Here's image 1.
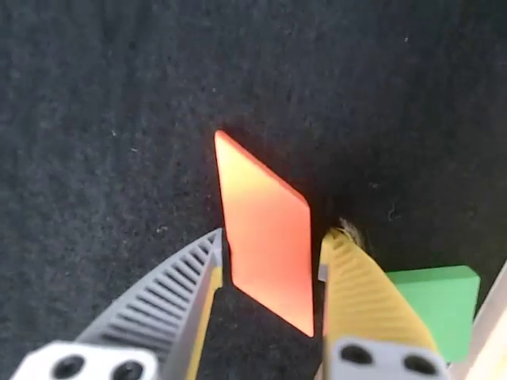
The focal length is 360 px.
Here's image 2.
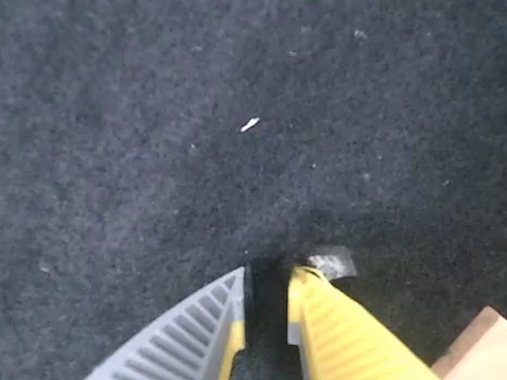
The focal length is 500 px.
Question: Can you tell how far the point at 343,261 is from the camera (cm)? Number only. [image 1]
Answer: 10.4

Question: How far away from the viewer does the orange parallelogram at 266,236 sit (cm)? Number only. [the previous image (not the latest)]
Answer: 10.8

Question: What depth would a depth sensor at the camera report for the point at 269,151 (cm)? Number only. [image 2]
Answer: 11.7

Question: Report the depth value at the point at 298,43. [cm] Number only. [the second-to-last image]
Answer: 9.5

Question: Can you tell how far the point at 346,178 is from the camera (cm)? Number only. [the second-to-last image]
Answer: 10.7

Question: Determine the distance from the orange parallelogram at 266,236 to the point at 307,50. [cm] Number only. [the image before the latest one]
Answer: 5.4

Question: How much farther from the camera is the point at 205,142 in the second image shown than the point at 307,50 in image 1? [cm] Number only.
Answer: 2.1

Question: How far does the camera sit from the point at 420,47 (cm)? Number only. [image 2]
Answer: 11.2

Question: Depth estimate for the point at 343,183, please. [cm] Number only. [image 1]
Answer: 10.8

